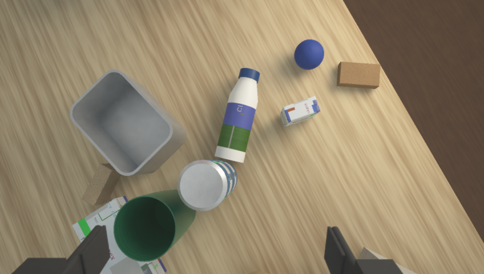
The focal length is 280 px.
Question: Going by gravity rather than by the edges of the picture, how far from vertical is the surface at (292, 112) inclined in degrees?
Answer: 90°

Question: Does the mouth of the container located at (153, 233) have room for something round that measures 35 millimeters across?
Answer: Yes

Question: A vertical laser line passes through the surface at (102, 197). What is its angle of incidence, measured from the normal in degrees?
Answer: 90°

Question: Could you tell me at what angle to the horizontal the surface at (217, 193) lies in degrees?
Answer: 0°

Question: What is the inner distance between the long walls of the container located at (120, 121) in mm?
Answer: 87 millimeters

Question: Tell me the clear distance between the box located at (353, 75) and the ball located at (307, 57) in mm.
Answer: 27 millimeters

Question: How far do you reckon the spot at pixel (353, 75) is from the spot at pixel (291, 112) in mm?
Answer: 120 millimeters

